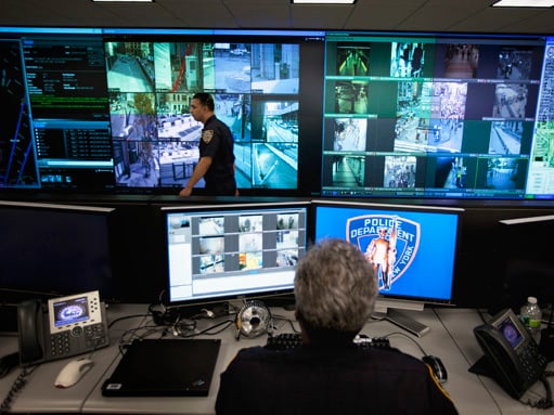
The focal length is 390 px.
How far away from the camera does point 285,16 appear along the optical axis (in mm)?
3401

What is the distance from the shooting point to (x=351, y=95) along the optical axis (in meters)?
3.95

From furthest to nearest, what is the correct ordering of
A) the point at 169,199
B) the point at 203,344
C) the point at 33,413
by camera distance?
the point at 169,199 → the point at 203,344 → the point at 33,413

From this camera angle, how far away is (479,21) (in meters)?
3.36

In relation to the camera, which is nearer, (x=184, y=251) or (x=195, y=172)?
(x=184, y=251)

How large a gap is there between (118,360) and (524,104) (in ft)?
14.1

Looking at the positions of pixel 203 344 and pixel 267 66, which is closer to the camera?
pixel 203 344

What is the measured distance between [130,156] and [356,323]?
12.6 feet

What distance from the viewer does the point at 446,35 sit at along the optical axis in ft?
12.5

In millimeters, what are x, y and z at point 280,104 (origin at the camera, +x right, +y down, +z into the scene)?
(37, -1047, 4004)

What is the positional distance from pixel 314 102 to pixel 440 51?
1.35 metres

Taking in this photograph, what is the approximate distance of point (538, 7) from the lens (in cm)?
291

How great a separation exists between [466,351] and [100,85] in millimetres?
4050

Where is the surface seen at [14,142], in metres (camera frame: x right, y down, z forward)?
(-2.71, -0.67, 4.24)

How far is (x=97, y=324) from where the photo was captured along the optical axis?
57.1 inches

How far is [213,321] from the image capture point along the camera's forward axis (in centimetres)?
161

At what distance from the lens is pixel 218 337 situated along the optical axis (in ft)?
4.89

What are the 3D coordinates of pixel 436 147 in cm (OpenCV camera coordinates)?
(167, -62, 403)

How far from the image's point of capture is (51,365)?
4.38 feet

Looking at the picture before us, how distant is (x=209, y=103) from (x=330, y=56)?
128 cm

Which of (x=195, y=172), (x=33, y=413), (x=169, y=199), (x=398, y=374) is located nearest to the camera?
(x=398, y=374)

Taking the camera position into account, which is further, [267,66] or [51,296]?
[267,66]

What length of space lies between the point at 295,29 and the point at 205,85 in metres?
1.05
